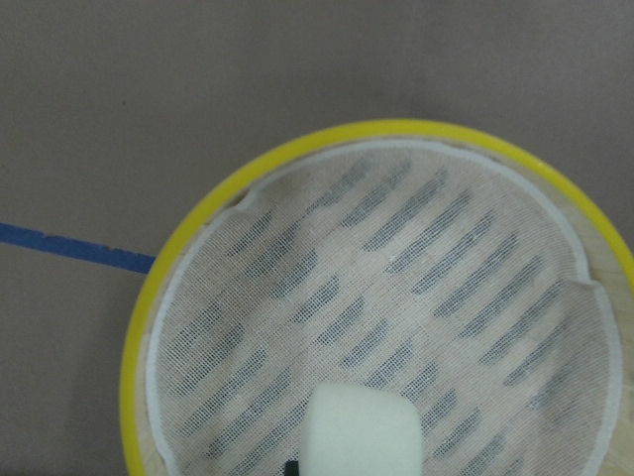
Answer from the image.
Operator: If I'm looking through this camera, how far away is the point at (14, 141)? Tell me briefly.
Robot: The point at (14, 141) is at a depth of 9.3 in.
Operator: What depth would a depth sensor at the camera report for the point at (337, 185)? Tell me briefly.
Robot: The point at (337, 185) sits 8.2 in from the camera.
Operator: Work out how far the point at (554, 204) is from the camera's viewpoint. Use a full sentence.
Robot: The range from the camera to the point at (554, 204) is 7.7 in.
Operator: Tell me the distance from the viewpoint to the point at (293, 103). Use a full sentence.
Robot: From the lens, the point at (293, 103) is about 9.3 in away.
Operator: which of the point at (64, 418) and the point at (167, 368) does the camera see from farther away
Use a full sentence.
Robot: Between the point at (167, 368) and the point at (64, 418), the one that lies farther from the camera is the point at (64, 418).
